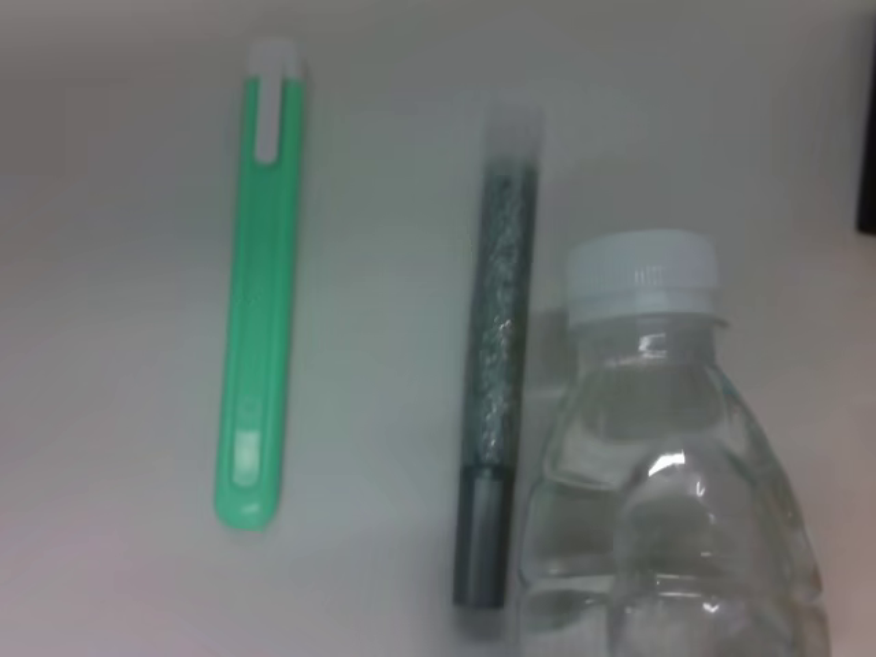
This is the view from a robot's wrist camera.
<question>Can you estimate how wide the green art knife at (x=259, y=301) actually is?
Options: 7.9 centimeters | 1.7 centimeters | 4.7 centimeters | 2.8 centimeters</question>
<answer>1.7 centimeters</answer>
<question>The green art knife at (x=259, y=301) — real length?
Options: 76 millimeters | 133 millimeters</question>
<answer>133 millimeters</answer>
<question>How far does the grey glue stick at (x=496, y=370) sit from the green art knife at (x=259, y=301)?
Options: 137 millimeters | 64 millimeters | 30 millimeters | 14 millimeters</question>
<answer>64 millimeters</answer>
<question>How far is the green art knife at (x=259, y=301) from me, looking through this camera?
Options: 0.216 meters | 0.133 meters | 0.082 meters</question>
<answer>0.216 meters</answer>
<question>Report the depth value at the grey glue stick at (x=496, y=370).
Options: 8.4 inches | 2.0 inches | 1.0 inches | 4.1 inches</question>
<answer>8.4 inches</answer>
